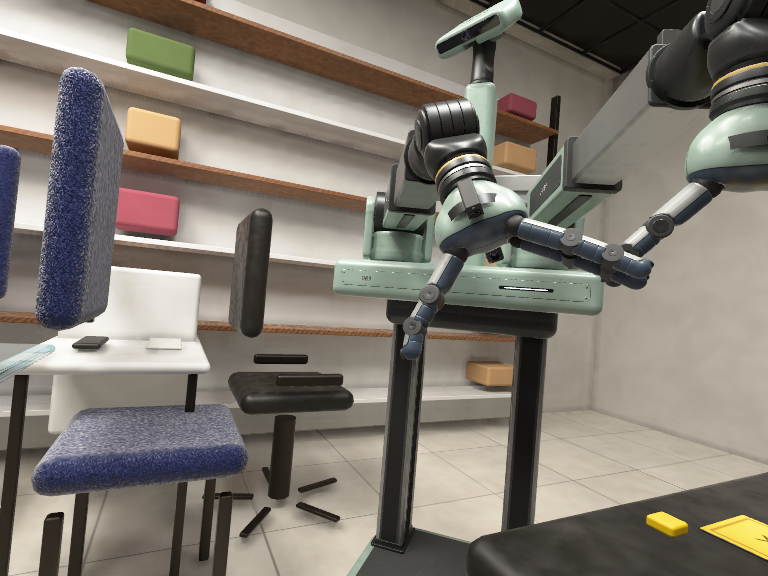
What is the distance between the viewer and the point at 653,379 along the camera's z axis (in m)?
3.869

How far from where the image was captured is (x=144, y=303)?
177.0 cm

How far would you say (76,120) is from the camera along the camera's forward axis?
953 mm

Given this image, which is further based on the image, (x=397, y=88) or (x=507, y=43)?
(x=507, y=43)

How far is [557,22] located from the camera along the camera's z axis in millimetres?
3796

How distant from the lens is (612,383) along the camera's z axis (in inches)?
166.15

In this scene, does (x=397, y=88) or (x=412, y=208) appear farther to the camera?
(x=397, y=88)

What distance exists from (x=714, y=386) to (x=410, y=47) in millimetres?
3707

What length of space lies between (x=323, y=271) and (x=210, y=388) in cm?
102.3

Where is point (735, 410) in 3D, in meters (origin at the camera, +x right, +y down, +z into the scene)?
(2.757, 0.961, 3.295)

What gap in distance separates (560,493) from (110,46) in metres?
3.489

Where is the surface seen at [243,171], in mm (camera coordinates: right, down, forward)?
(-884, -733, 2642)

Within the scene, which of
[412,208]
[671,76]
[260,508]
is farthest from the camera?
[260,508]

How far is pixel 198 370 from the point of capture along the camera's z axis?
1372 millimetres

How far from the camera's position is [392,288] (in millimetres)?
972

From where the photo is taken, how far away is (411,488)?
4.181 feet

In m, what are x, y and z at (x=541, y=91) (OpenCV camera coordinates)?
(1.515, -1.890, 4.041)

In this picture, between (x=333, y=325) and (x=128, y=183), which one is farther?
(x=333, y=325)

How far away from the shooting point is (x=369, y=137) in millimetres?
2737

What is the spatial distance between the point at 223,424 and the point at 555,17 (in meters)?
4.243

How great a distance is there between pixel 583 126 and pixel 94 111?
4476 mm

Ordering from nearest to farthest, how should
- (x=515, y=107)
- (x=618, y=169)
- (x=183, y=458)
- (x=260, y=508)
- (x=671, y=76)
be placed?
1. (x=671, y=76)
2. (x=618, y=169)
3. (x=183, y=458)
4. (x=260, y=508)
5. (x=515, y=107)

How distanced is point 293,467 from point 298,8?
305.7 cm
